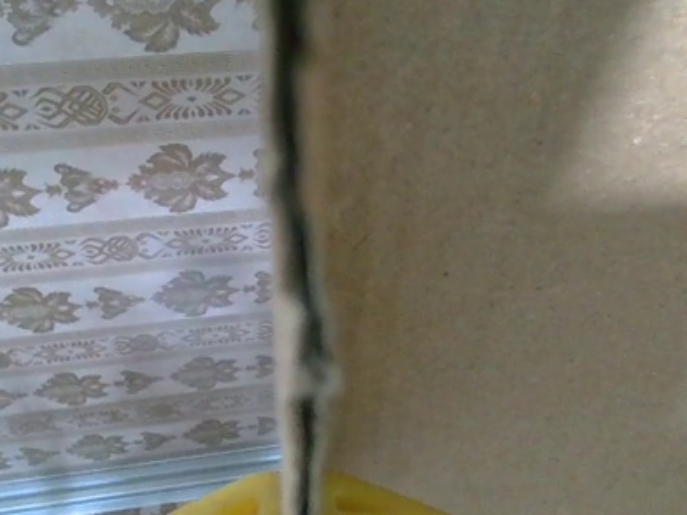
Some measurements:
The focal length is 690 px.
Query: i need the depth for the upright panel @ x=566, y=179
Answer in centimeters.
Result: I'd estimate 11.0 cm.
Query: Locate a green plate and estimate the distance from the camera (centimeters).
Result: There isn't a green plate in this view.
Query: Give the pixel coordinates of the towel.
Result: I don't see the towel anywhere in the frame.
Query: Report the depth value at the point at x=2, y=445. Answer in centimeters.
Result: It's about 73.8 cm away.
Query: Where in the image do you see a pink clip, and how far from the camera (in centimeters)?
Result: I can't tell, because I don't see any pink clip.
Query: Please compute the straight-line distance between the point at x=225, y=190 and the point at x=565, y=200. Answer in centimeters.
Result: They're about 40.2 cm apart.
